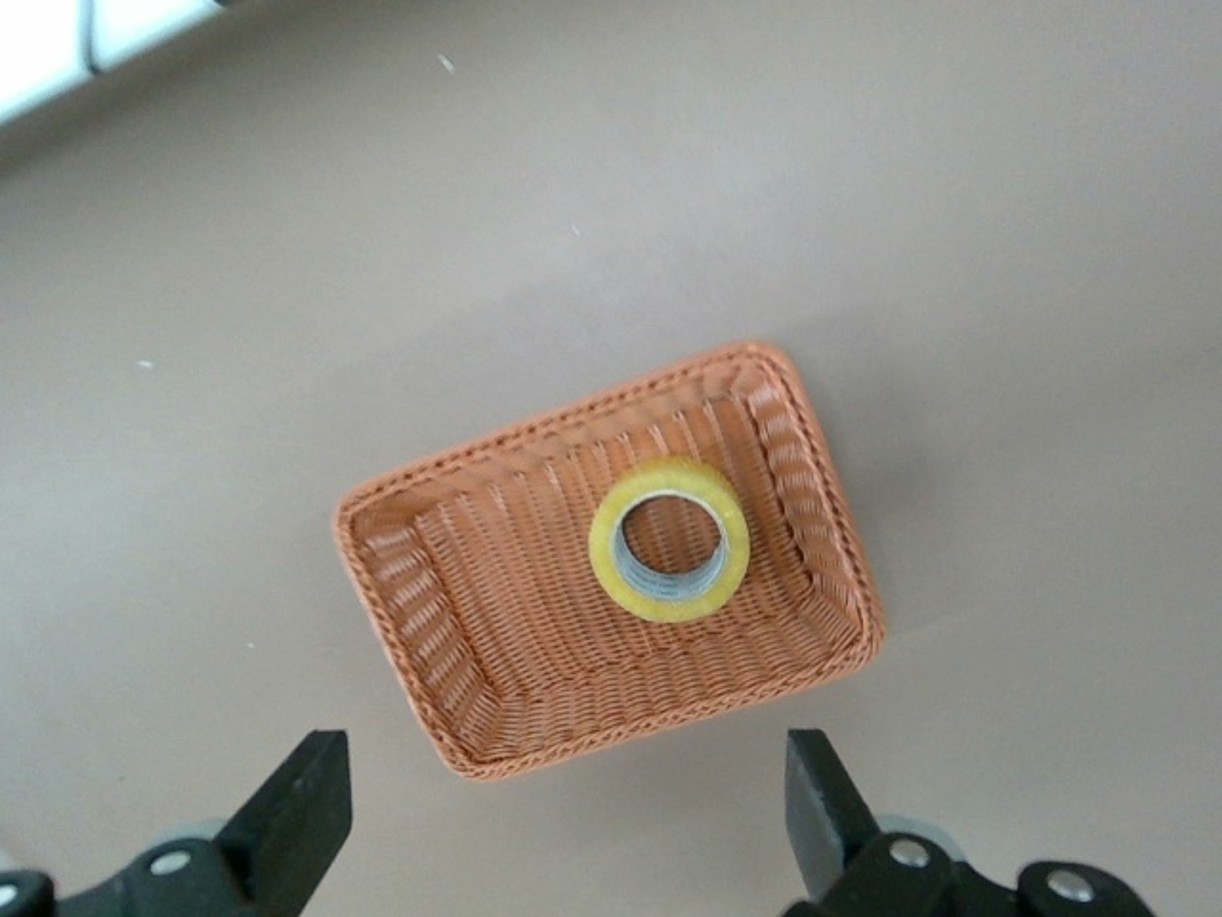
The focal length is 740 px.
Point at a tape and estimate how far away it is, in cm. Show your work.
Location: (642, 591)
Edge pixels: (650, 461), (685, 619)
Size in pixels = sqrt((685 - 650)**2 + (619 - 461)**2) = 162 px
Physical size ~ 11.4 cm
Distance from the camera = focal length * physical size / size in pixels = 740 * 11.4 / 162 = 52.1 cm
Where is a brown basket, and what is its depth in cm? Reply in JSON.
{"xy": [527, 673], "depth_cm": 59.9}
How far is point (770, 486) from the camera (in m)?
0.548
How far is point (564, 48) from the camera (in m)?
0.508
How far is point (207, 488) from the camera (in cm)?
59.6
